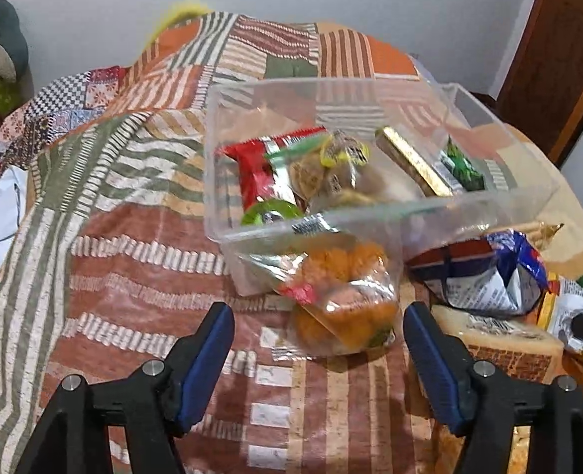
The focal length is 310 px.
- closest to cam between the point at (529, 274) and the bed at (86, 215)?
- the point at (529, 274)
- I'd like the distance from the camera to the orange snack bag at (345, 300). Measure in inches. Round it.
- 5 inches
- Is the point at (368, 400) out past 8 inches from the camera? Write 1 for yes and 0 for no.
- 0
